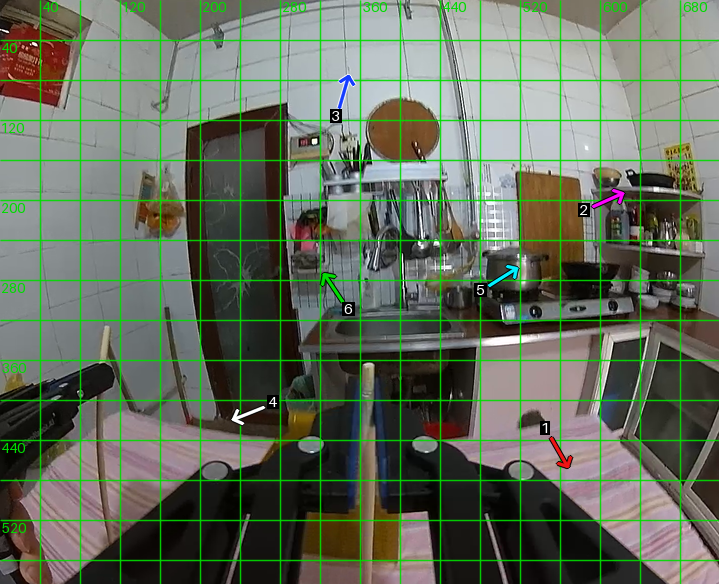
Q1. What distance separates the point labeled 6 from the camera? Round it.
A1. 5 ft

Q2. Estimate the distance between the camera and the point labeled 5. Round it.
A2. 4 ft

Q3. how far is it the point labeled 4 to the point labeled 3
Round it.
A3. 7 ft

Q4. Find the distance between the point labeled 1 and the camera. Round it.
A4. 1 ft

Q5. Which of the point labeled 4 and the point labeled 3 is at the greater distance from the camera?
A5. the point labeled 4

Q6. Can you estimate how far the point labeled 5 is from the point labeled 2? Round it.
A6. 3 ft

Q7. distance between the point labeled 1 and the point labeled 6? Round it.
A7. 5 ft

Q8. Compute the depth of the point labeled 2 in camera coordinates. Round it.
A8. 4 ft

